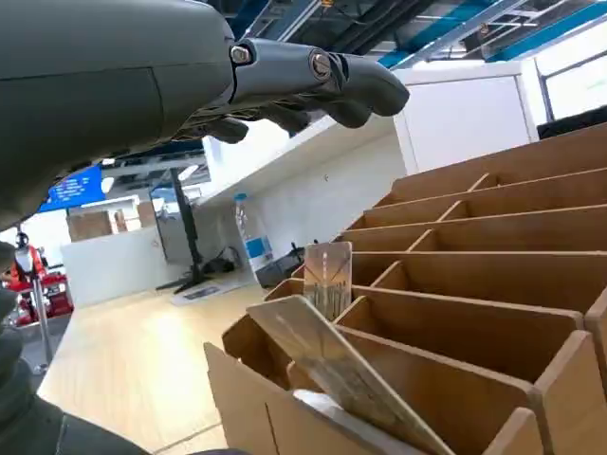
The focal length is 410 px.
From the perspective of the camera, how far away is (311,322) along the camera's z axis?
3.84 inches

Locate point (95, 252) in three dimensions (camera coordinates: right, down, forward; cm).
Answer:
(-78.1, 9.4, 151.1)

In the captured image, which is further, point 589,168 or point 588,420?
point 589,168

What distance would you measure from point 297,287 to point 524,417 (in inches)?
7.17

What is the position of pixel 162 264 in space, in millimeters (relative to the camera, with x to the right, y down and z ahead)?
(-543, 144, 1564)

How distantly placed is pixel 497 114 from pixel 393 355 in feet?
1.39

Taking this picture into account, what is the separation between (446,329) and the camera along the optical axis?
137 mm

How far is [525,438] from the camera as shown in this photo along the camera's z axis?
8.5 centimetres

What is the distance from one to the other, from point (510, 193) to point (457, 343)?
8.1cm

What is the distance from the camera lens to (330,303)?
20.7cm

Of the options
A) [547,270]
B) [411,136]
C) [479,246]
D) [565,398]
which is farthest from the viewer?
[411,136]

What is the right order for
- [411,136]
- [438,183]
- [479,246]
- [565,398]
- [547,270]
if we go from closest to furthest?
[565,398] < [547,270] < [479,246] < [438,183] < [411,136]

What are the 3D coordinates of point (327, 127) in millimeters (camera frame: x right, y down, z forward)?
(32, -135, 557)

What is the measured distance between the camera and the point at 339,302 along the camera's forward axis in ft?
0.65

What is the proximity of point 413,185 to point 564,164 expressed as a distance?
9.7 cm

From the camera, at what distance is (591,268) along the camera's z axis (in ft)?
0.37

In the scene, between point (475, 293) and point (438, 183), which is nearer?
point (475, 293)

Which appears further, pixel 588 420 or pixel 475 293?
pixel 475 293

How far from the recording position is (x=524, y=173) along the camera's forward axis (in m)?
0.20

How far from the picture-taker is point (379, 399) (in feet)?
0.33

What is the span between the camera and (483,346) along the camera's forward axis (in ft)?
0.41

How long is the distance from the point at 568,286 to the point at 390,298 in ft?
0.20

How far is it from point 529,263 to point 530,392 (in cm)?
5.2
